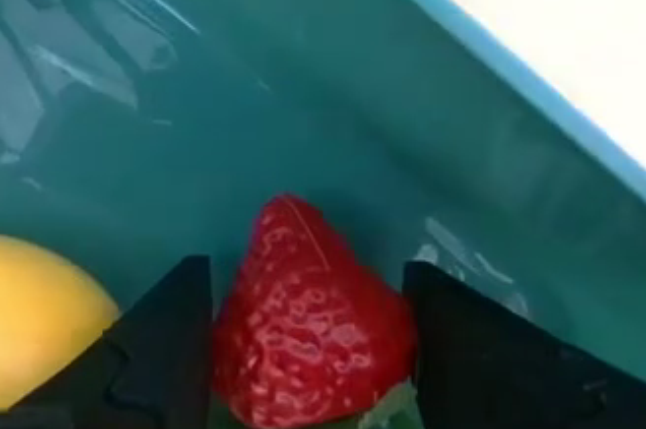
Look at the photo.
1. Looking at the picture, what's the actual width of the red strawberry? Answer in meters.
approx. 0.03 metres
